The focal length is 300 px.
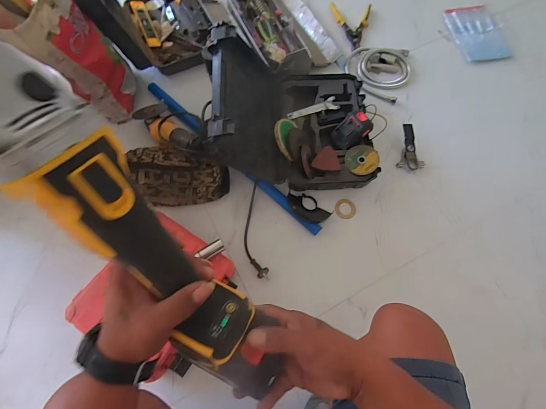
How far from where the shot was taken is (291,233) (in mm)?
802

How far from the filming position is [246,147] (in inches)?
29.34

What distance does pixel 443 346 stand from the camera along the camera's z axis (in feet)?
1.487

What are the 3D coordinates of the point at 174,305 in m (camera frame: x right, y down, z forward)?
(-0.085, 0.088, 0.257)

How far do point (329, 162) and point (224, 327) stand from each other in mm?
602

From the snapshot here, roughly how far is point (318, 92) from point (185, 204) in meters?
0.528

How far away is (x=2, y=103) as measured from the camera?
17.7cm

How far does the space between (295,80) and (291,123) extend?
0.175 m

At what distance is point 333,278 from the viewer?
783 millimetres

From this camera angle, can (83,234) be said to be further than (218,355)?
No

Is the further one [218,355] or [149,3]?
[149,3]

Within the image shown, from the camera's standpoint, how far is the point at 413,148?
2.931ft

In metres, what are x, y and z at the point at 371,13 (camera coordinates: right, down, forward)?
(0.368, -0.714, 1.103)

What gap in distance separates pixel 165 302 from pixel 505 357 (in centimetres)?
89.6

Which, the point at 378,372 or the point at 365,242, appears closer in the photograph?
the point at 378,372

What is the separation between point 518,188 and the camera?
3.027 ft

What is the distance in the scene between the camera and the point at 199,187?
2.550ft

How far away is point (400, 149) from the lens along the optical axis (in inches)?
35.39

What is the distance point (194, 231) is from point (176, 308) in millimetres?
565

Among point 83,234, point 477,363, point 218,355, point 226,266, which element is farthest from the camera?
point 477,363

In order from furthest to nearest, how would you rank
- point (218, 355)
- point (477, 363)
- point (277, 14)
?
point (277, 14)
point (477, 363)
point (218, 355)

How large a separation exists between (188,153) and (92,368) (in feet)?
1.839

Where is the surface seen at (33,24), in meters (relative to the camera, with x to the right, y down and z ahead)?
(-0.470, -0.353, 0.578)
